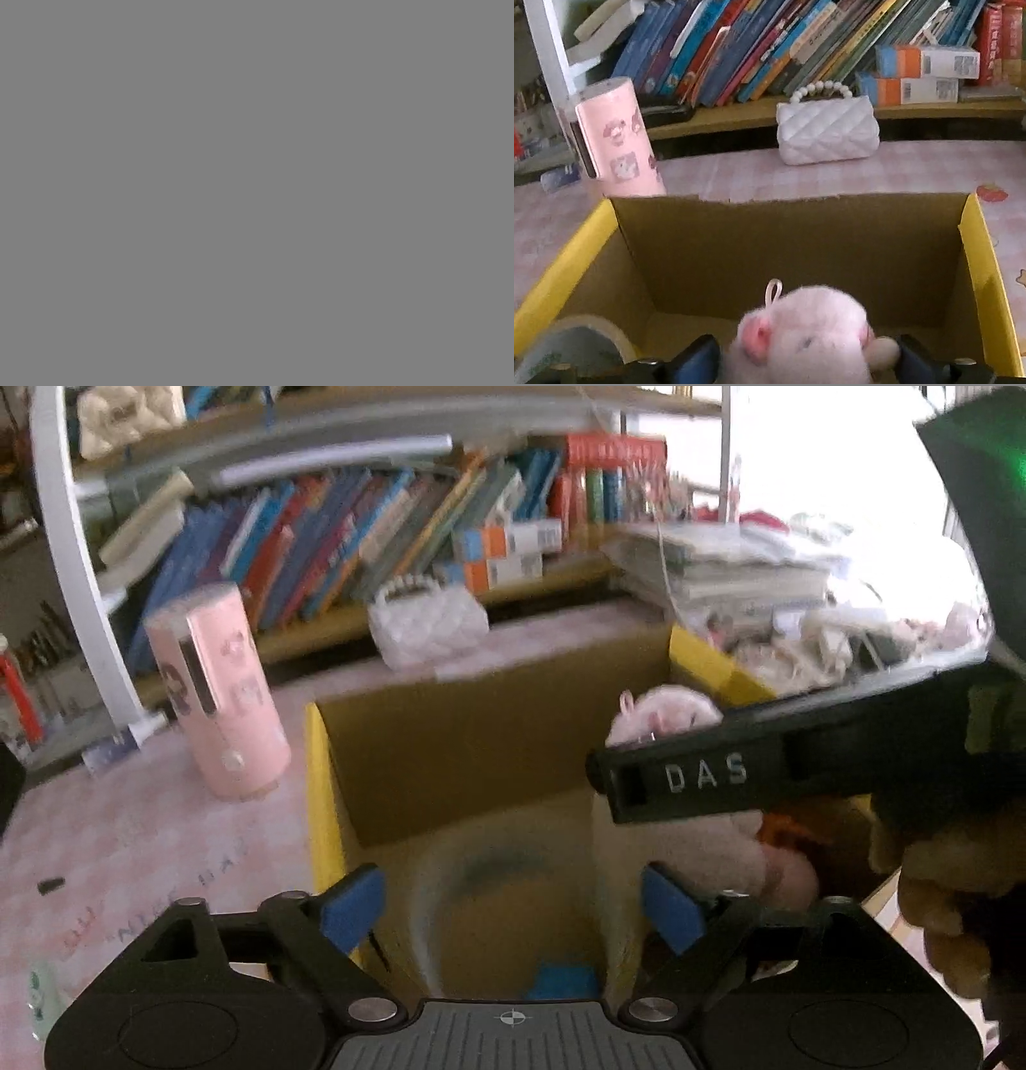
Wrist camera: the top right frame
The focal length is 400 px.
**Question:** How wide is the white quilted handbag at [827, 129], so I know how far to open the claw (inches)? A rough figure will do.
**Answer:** 5 in, roughly.

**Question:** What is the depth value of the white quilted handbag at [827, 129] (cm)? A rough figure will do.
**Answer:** Looks like 47 cm.

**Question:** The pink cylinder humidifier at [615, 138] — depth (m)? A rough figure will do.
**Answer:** Approximately 0.35 m.

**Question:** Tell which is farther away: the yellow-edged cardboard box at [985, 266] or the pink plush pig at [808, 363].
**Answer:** It's the yellow-edged cardboard box.

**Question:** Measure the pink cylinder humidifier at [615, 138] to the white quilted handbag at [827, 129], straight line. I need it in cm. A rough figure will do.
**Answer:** roughly 25 cm

